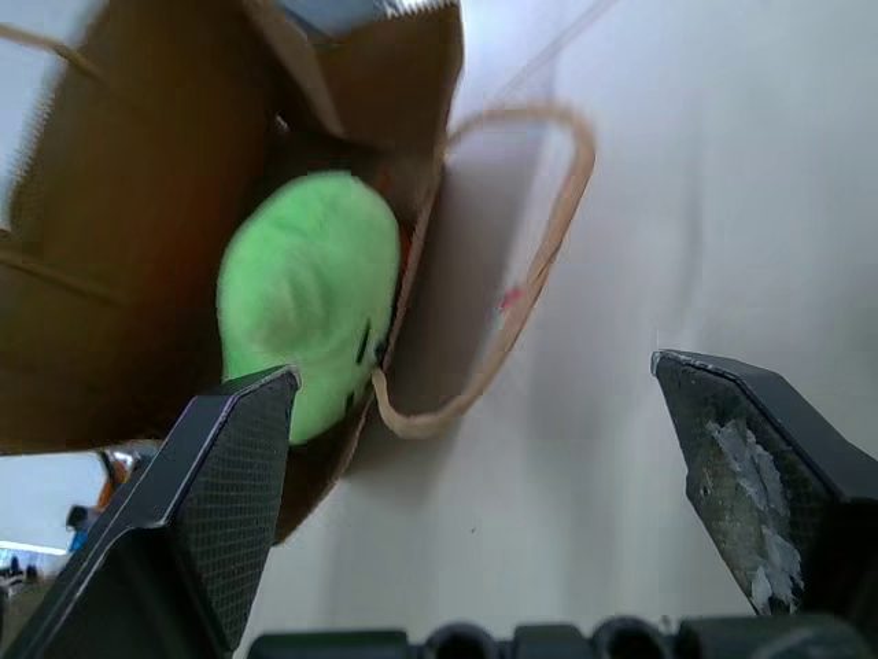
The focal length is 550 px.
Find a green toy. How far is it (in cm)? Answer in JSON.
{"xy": [309, 271], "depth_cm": 18.3}
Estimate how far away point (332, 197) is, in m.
0.196
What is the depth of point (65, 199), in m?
0.203
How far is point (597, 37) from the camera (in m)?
0.213
